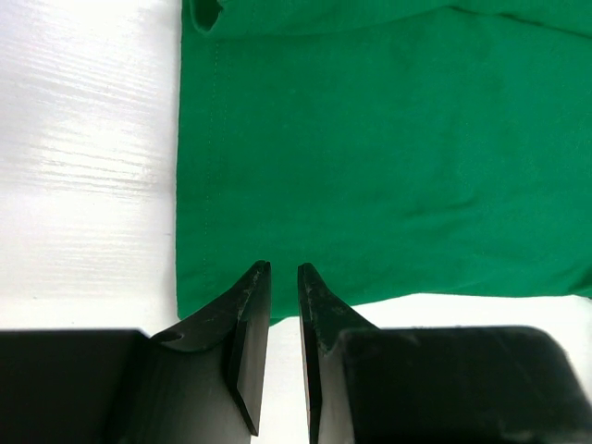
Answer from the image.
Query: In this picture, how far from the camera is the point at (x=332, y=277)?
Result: 8.5 inches
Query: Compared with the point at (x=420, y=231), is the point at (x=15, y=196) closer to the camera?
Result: Yes
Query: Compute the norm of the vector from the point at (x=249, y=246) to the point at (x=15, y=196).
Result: 4.2 inches
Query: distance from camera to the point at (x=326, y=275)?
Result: 8.4 inches
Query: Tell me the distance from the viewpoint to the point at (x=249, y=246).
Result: 7.6 inches
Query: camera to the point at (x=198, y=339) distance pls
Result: 2.9 inches
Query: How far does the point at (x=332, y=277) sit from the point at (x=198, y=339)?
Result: 5.8 inches
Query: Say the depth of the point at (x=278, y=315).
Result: 8.7 inches
